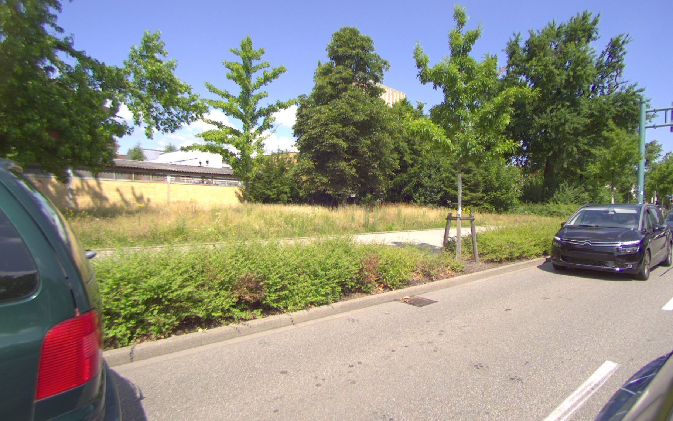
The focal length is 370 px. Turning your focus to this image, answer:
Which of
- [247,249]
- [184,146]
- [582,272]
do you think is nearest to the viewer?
[247,249]

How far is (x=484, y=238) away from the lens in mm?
10210

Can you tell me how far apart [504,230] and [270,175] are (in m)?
20.0

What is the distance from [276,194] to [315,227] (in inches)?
564

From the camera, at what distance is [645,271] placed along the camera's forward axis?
7.68m

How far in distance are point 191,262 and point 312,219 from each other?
31.7ft

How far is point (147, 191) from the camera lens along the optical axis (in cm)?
2309

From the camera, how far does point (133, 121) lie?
41.7 feet

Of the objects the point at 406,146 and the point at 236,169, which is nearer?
the point at 236,169

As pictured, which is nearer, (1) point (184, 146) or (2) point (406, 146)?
(1) point (184, 146)

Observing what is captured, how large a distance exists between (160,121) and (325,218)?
7.31 m

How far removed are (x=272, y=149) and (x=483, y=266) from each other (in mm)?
22675

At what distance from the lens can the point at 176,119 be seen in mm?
14355

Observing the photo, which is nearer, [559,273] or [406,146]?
[559,273]

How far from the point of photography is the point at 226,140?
50.2ft

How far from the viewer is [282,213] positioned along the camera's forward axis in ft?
49.7

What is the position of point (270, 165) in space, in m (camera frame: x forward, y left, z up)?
(28.44, 5.14, 3.34)

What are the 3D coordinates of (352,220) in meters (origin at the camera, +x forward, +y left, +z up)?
(15.60, -0.66, -0.41)

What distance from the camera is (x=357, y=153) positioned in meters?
20.9

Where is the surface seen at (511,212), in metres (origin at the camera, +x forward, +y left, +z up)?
(26.67, -12.69, -0.15)

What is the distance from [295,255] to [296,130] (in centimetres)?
1780

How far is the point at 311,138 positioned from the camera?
2059cm

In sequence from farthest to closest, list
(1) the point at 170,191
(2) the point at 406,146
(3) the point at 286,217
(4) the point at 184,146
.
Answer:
(2) the point at 406,146 > (1) the point at 170,191 > (4) the point at 184,146 > (3) the point at 286,217
